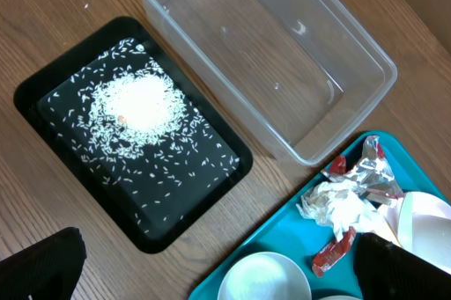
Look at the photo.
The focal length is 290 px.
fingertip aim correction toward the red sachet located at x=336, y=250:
6.4 in right / 9.5 in down
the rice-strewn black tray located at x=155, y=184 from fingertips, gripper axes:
3.5 in left / 6.0 in down / 10.1 in forward
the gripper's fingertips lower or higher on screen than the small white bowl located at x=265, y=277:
higher
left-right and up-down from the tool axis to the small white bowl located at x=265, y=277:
2.5 in right / 10.6 in down
